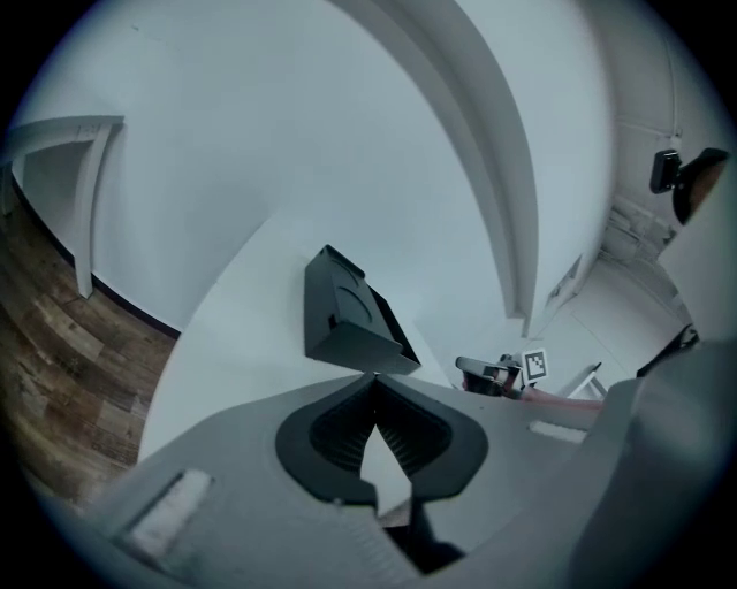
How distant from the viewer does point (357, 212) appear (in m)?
0.47

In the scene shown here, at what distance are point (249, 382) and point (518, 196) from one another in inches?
33.76

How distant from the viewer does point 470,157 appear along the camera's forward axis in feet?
1.40

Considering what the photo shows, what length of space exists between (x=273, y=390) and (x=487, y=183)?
789 mm

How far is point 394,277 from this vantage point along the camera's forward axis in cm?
65.6

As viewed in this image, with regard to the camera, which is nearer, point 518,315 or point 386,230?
point 386,230

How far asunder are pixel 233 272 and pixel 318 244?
32.0 centimetres

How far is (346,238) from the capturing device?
51.7cm

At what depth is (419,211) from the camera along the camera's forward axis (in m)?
0.51

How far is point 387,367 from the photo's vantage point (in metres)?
0.29

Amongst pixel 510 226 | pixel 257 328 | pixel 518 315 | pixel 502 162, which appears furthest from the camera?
pixel 518 315

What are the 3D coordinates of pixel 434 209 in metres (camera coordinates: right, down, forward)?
(0.212, -0.268, 0.520)

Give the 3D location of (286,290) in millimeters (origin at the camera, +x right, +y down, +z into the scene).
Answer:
(-144, -2, 281)

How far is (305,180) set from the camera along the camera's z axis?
0.39m

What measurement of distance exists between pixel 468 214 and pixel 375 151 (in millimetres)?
393

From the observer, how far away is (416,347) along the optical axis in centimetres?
60.0

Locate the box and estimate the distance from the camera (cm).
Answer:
[346, 316], 21.1 cm

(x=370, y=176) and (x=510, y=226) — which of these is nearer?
(x=370, y=176)
